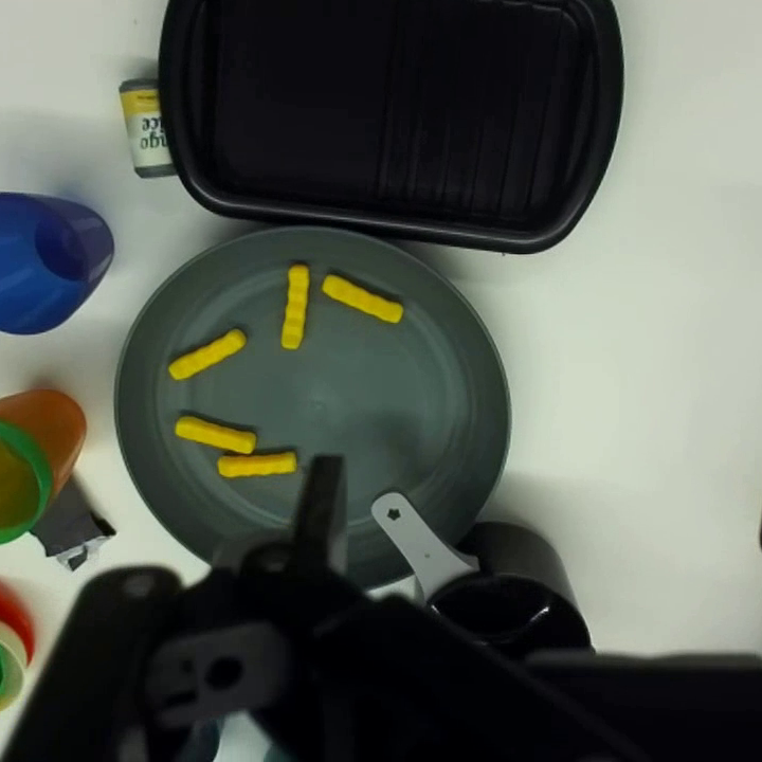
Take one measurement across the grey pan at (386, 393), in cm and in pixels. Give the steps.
Physical span ≈ 25.1 cm
Edge pixels: (118, 369), (508, 434)
Span in pixels = √((508 - 118)² + (434 - 369)²) = 395 px
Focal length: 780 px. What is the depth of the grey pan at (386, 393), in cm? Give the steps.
Depth = focal length · physical span / span in pixels = 780 · 25.1 / 395 = 49.6 cm
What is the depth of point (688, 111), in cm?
46.4
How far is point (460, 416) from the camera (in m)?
0.518
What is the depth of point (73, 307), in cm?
44.0
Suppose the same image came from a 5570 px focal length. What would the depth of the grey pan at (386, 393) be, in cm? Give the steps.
Depth = focal length · physical span / span in pixels = 5570 · 25.1 / 395 = 353.9 cm
